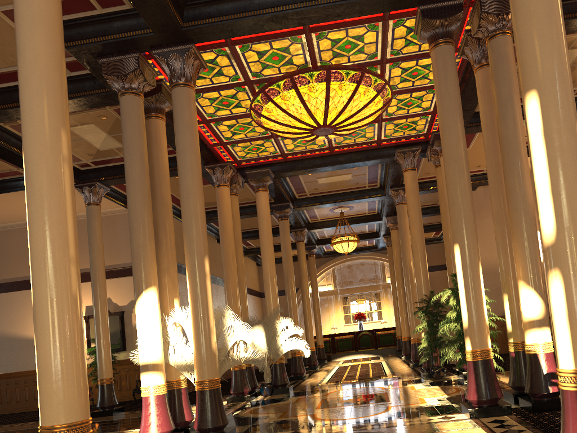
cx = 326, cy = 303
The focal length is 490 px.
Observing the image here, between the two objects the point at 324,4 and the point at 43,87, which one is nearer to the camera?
the point at 43,87

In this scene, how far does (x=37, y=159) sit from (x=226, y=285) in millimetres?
8284

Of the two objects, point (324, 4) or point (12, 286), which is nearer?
point (324, 4)

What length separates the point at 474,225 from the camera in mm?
6935

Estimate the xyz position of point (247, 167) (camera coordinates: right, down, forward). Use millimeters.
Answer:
(-2218, -3709, 13357)

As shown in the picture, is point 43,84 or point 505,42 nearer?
point 43,84

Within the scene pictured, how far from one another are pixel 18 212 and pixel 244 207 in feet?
23.2

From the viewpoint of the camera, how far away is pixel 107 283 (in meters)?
16.1

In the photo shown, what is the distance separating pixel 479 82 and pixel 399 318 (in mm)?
16649

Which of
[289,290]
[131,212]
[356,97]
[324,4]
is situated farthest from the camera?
[289,290]

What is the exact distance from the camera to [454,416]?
275 inches

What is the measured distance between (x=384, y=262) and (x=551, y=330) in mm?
12938

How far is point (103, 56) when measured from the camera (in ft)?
24.1

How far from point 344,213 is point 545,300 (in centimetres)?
1395

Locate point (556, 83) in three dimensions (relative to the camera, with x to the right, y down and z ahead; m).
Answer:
(1.62, -1.58, 3.51)

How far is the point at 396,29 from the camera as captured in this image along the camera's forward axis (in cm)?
799

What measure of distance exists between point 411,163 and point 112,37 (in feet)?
25.3

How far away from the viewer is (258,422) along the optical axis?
27.7ft

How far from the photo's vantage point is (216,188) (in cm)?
1225

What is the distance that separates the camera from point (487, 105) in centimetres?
781

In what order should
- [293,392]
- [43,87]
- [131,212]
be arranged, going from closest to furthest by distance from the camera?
[43,87] < [131,212] < [293,392]

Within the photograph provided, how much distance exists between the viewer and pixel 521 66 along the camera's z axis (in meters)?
3.68

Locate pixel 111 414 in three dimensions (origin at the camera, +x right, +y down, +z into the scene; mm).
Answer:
(-5249, 2700, 12002)
